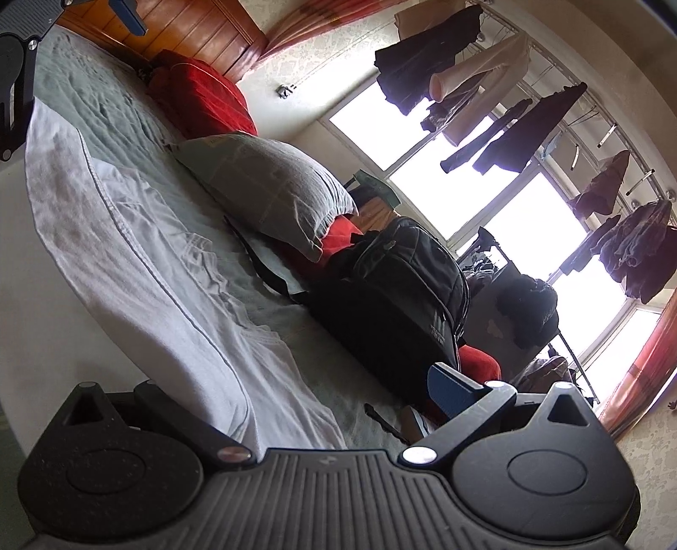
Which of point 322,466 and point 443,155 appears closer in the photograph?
point 322,466

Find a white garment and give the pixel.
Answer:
(140, 254)

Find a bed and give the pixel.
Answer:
(106,110)

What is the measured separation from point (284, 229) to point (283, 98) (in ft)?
6.196

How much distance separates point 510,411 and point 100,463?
10.6 cm

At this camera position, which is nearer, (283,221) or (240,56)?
(283,221)

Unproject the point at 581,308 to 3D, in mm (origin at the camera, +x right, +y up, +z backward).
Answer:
(2172, -152, -2053)

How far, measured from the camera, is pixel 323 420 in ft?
1.126

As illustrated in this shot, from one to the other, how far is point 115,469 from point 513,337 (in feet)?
6.327

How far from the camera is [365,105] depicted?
246.6cm

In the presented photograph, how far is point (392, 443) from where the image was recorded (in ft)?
1.534

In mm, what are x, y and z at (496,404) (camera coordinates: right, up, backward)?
(49, -33, -77)

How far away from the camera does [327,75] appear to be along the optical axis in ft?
6.790

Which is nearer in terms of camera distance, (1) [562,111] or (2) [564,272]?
(1) [562,111]

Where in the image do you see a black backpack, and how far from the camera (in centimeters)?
[394, 292], 55.0 centimeters

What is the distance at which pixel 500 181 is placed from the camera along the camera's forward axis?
7.400 ft

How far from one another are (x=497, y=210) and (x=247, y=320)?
2.508 m

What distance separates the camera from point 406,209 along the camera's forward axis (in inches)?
93.67

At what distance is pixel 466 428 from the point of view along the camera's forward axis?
0.222ft

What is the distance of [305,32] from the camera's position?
1330mm
